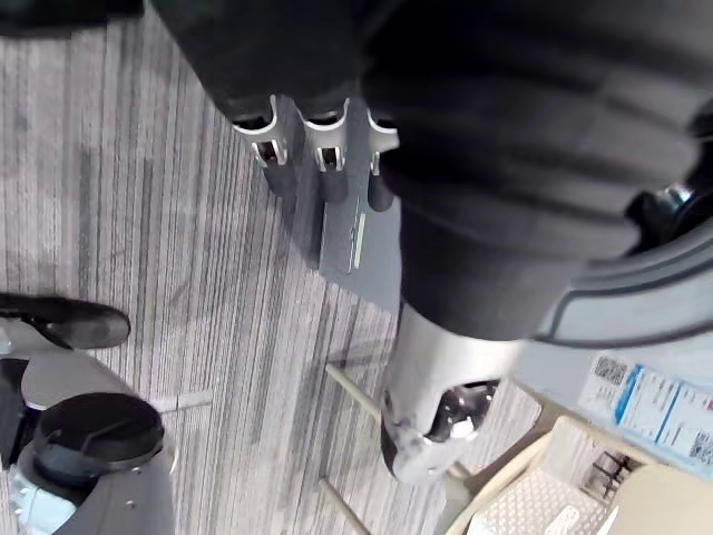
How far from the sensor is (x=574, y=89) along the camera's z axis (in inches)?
2.26

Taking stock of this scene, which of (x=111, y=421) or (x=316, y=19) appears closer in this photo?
(x=316, y=19)

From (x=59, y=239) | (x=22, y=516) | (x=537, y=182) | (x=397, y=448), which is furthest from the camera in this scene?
(x=59, y=239)

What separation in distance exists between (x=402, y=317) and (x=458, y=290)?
0.02 metres

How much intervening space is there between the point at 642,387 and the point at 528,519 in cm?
40.6

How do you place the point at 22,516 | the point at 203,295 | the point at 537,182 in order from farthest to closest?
the point at 203,295 > the point at 22,516 > the point at 537,182

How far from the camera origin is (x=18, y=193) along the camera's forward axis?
1.326ft

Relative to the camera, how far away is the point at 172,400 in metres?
0.59

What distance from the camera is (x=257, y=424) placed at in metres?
0.72

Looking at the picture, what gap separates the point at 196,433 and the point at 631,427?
669mm

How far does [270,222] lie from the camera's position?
599 mm

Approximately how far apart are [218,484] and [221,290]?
43.0cm

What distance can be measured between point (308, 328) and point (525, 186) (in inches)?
27.24

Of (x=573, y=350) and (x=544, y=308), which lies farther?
(x=573, y=350)

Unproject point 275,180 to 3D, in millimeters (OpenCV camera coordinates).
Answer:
(-45, -49, 171)

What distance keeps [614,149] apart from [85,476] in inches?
13.56

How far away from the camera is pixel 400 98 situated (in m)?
0.07

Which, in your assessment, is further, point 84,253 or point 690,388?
point 84,253

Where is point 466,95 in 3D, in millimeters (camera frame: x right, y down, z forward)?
(18, -33, 61)

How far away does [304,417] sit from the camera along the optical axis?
0.80 metres

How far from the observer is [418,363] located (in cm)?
7.6

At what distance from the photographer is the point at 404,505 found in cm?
123.6

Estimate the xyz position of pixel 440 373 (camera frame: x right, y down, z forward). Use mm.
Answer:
(17, 21, 74)
